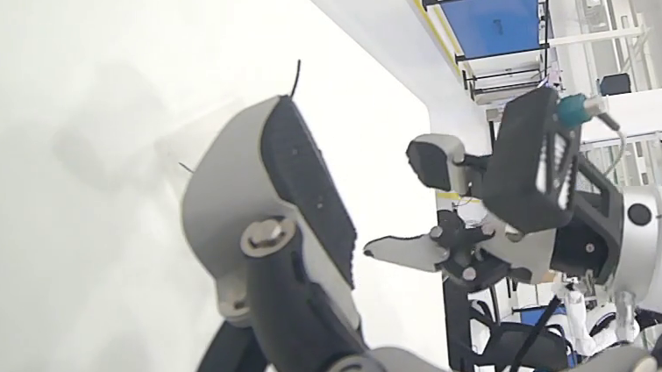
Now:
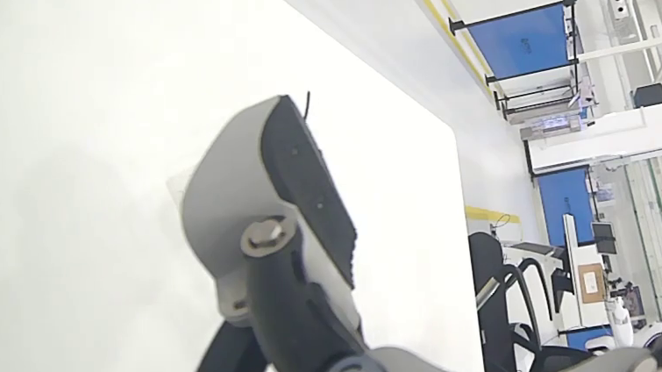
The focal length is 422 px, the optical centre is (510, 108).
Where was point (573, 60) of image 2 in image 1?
[543, 44]
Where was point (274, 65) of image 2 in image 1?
[252, 30]
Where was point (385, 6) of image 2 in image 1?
out of view
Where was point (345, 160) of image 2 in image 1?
[323, 132]
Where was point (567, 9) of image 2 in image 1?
out of view
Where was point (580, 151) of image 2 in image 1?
hidden
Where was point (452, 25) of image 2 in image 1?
out of view
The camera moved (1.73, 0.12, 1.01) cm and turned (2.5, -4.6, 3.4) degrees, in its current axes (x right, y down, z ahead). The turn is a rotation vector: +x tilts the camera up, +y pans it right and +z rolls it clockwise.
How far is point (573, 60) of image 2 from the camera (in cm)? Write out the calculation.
Match in image 1: (543, 44)
Lens distortion: small
With the camera's turn undone = (543, 44) rotated by (-2.5, 4.6, -3.4) degrees = (574, 59)
Parallax in x = 574 - 573 = 1 px, too small to triangulate
Estimated depth ≈ 451.3 cm
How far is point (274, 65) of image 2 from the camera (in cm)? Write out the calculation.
Match in image 1: (252, 30)
Lens distortion: too large to triangulate
Estimated depth ≈ 36.2 cm
